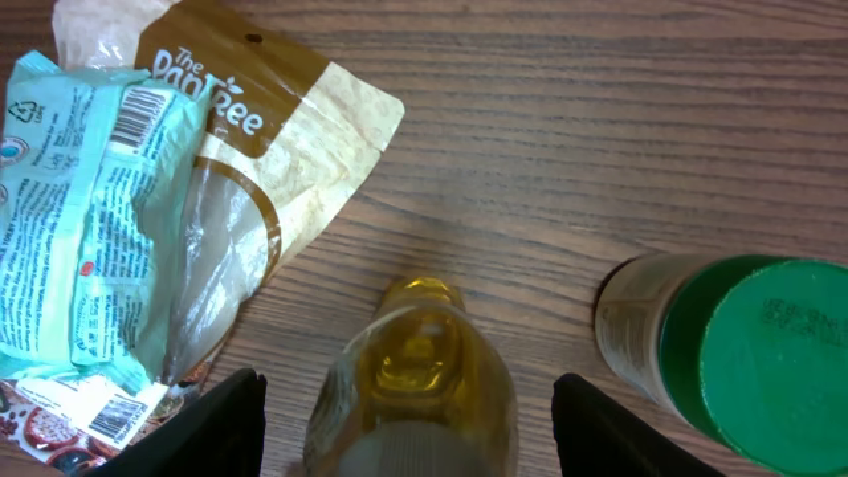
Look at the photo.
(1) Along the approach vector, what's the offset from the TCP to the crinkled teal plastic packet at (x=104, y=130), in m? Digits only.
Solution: 0.087
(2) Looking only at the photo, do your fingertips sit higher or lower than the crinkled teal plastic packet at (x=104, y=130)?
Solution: lower
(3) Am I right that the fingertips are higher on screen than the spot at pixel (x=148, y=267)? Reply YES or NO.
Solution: NO
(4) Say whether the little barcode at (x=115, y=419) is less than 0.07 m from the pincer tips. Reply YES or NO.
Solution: NO
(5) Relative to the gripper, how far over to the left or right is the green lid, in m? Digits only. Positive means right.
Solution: +0.101
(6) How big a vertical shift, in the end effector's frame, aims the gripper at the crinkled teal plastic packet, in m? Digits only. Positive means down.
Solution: -0.041
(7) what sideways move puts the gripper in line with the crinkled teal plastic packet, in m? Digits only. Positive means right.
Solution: -0.118
